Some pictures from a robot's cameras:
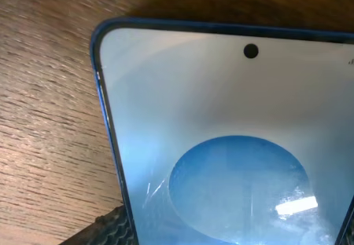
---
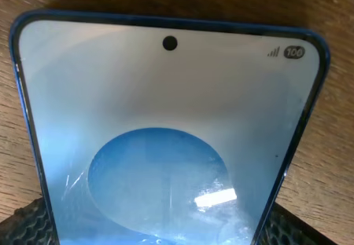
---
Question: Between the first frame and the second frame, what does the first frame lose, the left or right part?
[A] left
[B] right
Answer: [B]

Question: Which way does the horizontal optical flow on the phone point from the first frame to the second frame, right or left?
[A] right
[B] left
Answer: [B]

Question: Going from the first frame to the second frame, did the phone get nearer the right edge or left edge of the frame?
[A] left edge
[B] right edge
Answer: [A]

